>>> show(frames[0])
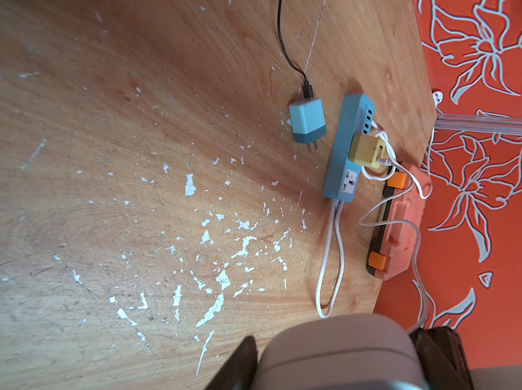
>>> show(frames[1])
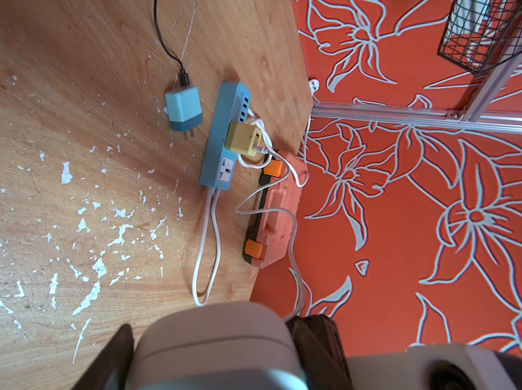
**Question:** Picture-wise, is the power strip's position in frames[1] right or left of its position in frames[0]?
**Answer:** left

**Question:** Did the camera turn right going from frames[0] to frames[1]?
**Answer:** yes

